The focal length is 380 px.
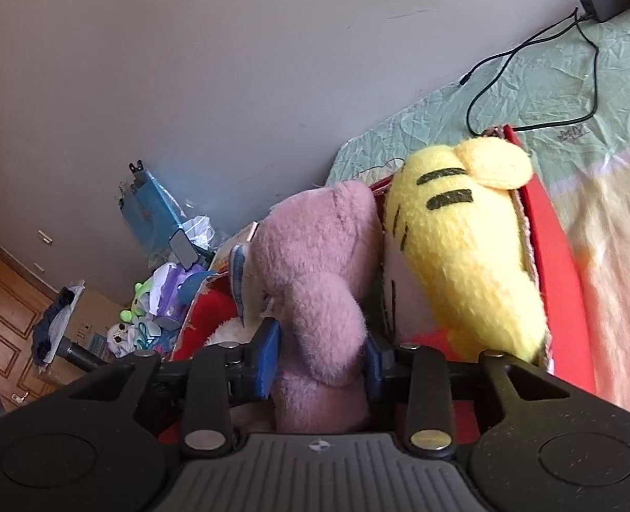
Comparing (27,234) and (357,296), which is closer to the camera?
(357,296)

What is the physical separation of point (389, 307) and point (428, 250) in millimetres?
28

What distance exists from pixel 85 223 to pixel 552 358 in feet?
4.75

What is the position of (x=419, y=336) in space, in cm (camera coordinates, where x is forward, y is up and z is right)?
(13.4, -2.9, 3.7)

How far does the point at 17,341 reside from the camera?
1875 millimetres

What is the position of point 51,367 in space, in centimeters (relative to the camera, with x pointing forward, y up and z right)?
(95.6, -35.6, -81.4)

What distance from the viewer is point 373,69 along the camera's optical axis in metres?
0.54

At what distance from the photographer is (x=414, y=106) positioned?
1.823 ft

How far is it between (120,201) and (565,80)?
106.0 cm

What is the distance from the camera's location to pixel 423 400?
7.1 cm

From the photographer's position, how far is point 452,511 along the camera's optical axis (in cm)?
4.2

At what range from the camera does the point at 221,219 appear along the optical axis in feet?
3.13

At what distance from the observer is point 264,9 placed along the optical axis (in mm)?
505

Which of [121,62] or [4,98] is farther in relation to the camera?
[4,98]

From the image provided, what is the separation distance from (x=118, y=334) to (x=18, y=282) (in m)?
1.69

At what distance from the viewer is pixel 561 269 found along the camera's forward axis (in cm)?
14.8

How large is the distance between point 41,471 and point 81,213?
1374 millimetres

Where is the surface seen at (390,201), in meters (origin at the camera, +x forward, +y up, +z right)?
(0.149, 0.021, 0.030)

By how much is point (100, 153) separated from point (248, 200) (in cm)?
44.6

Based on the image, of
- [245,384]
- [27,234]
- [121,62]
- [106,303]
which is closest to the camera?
[245,384]

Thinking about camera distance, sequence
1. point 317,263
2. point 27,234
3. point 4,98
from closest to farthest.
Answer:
point 317,263, point 4,98, point 27,234

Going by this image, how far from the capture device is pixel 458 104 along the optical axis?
46.6 cm

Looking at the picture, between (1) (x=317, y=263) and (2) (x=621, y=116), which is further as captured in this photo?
(2) (x=621, y=116)
